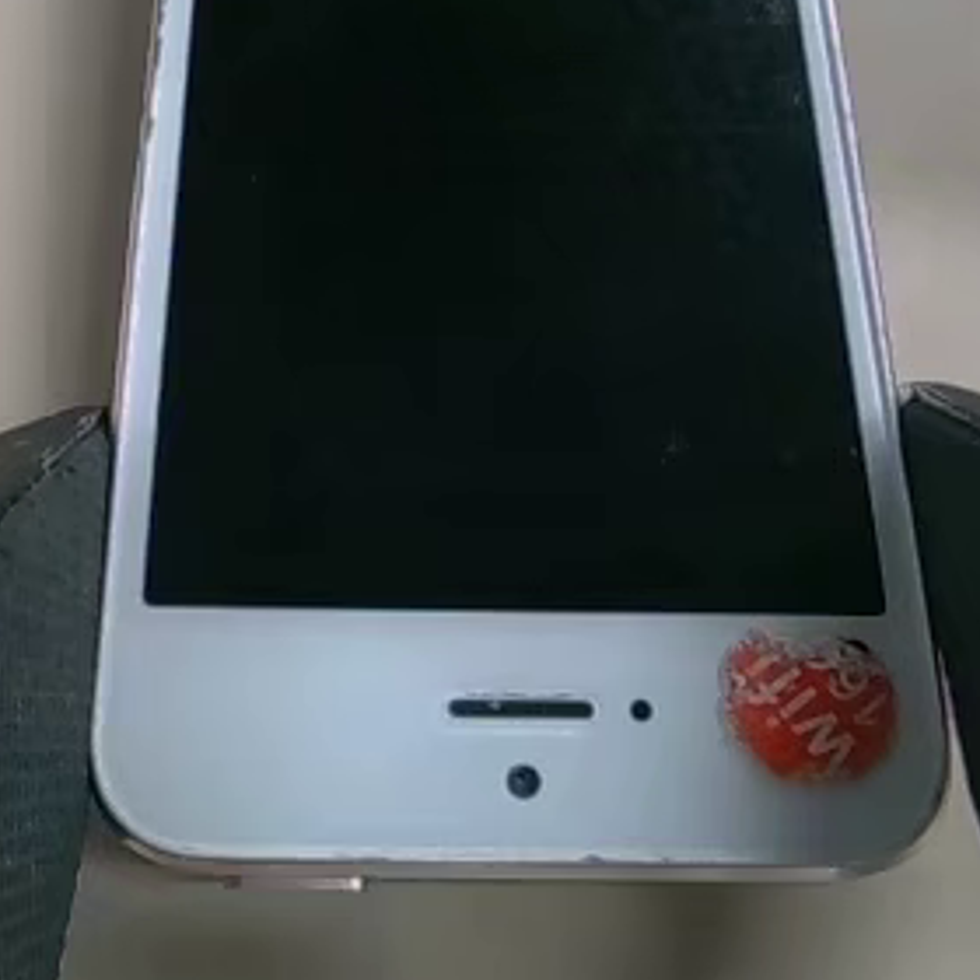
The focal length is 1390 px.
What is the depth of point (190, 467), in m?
0.100
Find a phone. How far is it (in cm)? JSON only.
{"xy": [516, 554], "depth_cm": 9.7}
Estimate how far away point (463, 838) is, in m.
0.091
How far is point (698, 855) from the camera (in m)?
0.087
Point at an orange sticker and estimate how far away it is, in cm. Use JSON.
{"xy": [806, 701], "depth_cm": 9.0}
